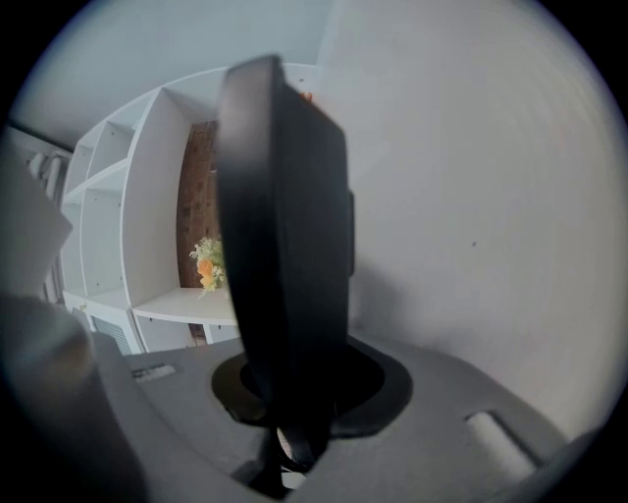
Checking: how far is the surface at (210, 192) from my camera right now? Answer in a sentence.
The camera is 0.539m from the surface at (210, 192).
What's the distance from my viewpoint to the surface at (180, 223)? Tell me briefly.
Depth: 0.514m.
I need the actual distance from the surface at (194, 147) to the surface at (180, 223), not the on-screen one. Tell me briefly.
approx 0.373m
